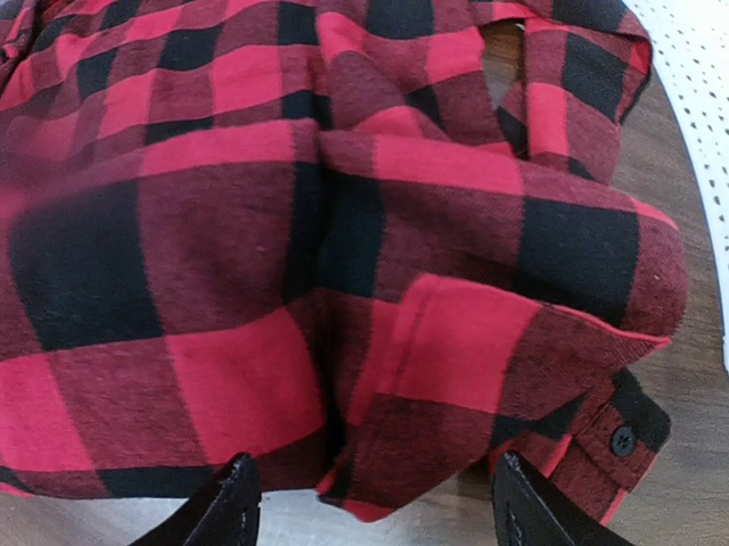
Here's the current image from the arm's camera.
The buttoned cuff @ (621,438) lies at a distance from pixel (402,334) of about 11 cm.
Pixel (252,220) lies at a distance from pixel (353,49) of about 11 cm.
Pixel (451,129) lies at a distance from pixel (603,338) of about 12 cm.
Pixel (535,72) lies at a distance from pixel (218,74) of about 17 cm.
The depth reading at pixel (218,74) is 18 cm.
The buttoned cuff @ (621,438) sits 12 cm from the camera.
